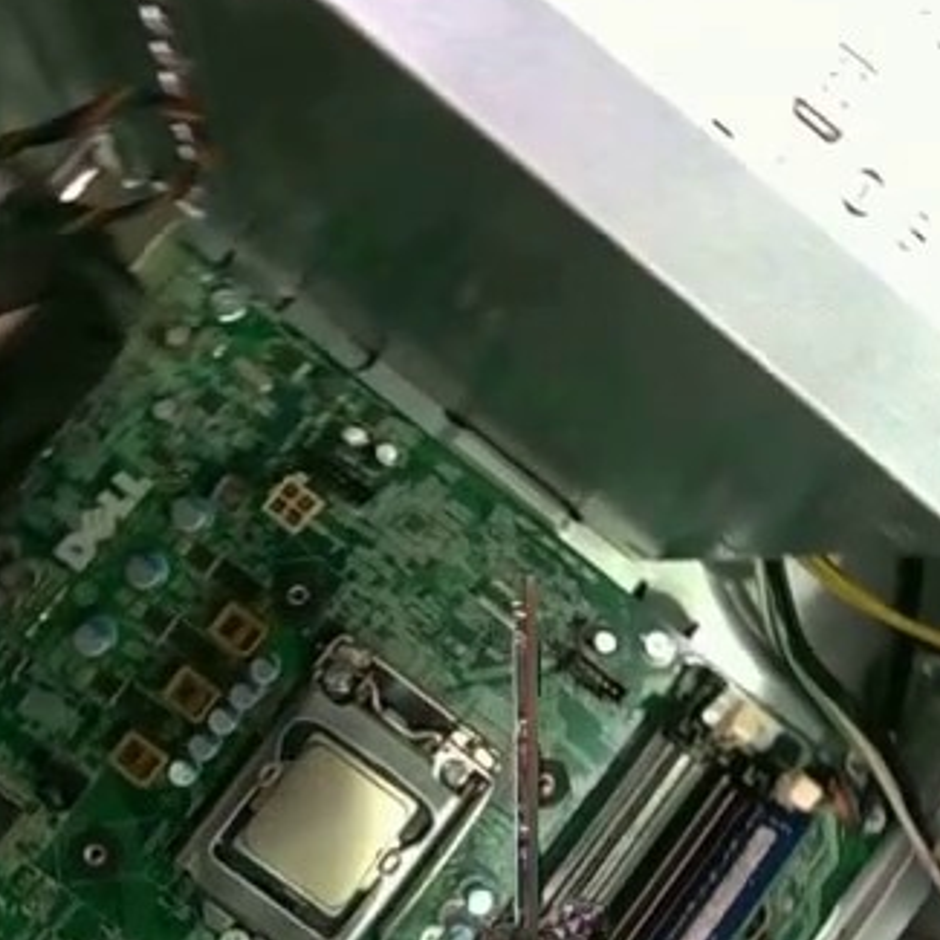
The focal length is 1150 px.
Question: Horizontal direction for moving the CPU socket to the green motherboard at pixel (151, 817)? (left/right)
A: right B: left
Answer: B

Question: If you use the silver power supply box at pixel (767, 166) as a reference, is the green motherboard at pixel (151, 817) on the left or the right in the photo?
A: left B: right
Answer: A

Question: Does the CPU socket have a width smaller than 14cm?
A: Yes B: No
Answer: A

